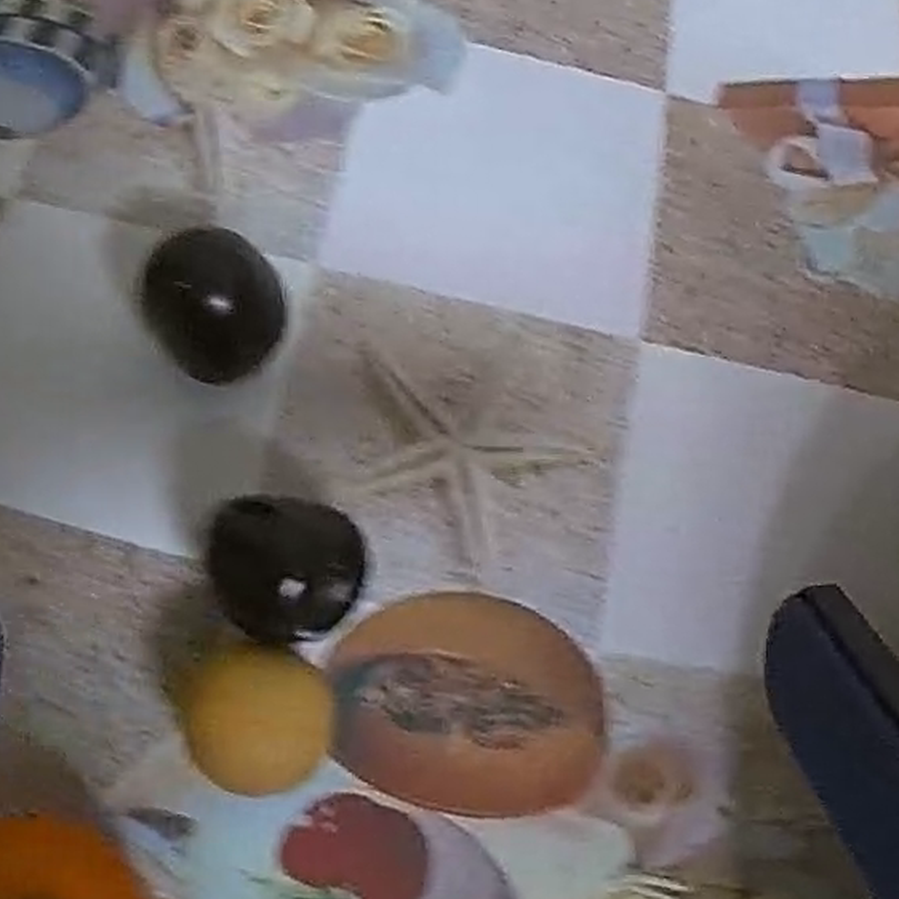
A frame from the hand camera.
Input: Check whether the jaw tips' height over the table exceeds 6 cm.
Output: no
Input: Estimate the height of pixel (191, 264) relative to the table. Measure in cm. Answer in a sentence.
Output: Relative to the table, the height of pixel (191, 264) is 2.3 cm.
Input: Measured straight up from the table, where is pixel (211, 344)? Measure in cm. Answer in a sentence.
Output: Measured up from the table, pixel (211, 344) is at 1.6 cm.
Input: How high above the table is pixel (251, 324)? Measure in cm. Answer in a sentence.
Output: Relative to the table, the height of pixel (251, 324) is 1.8 cm.
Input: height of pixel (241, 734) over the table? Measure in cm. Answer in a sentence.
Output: Relative to the table, the height of pixel (241, 734) is 1.9 cm.
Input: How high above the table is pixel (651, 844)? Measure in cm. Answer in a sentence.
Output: Measured up from the table, pixel (651, 844) is at 0.0 cm.
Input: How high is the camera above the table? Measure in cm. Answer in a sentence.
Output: The lens's height over the table is 17.7 cm.
